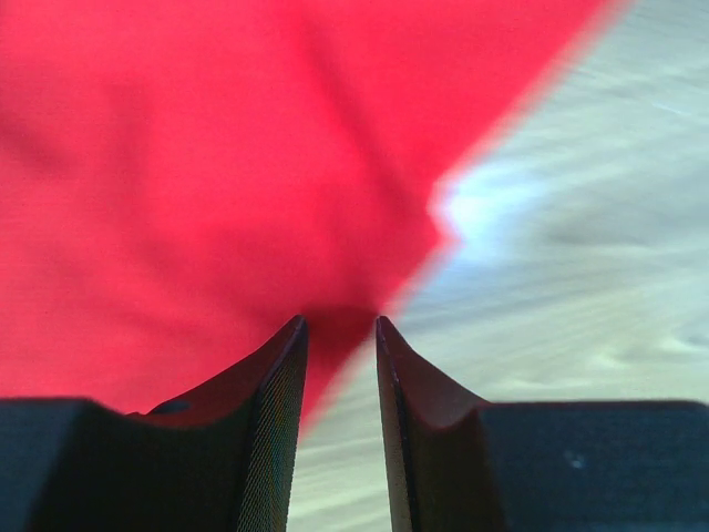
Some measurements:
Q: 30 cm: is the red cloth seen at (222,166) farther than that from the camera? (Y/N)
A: N
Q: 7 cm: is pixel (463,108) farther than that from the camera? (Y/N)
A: Y
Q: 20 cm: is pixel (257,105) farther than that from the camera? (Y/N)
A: N
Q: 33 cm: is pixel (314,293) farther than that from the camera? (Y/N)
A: N
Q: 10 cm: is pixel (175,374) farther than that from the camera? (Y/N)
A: Y
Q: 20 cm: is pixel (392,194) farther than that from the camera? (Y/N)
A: N
